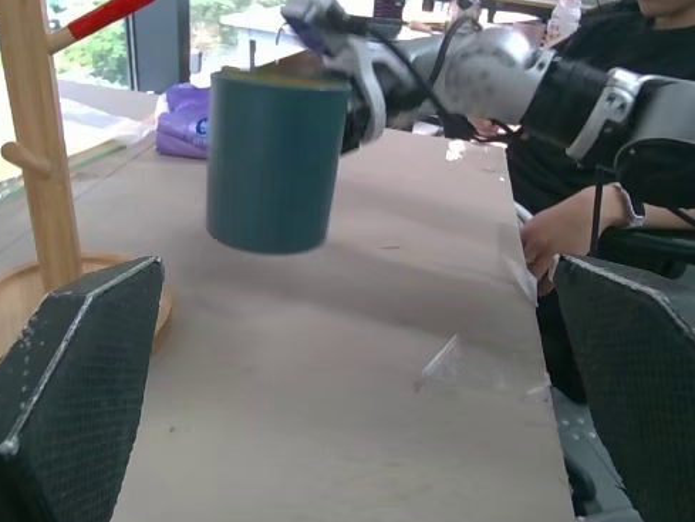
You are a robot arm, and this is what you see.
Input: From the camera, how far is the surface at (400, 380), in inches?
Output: Maybe 13.0 in.
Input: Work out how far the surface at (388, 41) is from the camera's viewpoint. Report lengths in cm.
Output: The surface at (388, 41) sits about 38.8 cm away.
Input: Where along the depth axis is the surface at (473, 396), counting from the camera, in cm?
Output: Approximately 32.7 cm.
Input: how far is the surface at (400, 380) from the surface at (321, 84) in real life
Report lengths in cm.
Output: It comes to 17.4 cm.
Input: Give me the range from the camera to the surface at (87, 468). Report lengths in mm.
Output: About 67 mm from the camera.
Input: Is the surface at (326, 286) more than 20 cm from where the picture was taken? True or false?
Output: true
